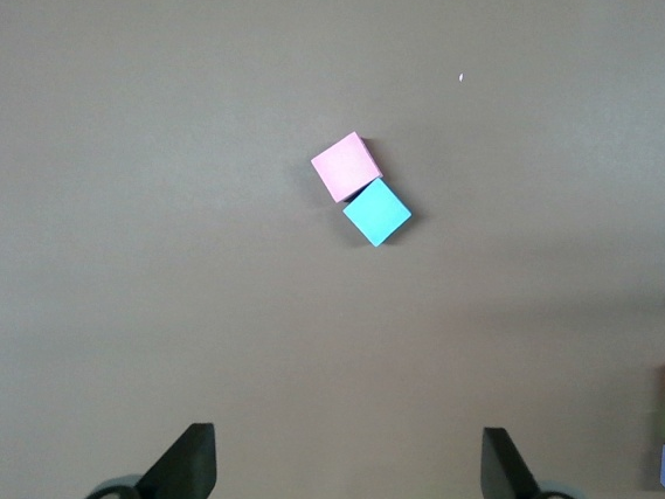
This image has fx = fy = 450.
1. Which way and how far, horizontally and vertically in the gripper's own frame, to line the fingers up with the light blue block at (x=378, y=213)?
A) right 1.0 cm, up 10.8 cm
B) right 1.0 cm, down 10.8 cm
A
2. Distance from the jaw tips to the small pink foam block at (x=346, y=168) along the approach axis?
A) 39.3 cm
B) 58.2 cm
A
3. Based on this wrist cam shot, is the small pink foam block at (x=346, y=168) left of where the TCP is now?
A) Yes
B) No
A
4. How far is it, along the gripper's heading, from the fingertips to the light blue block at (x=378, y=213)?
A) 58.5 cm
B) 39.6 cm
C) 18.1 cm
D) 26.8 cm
B
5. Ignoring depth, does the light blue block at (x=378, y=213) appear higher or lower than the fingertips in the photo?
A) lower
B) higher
B
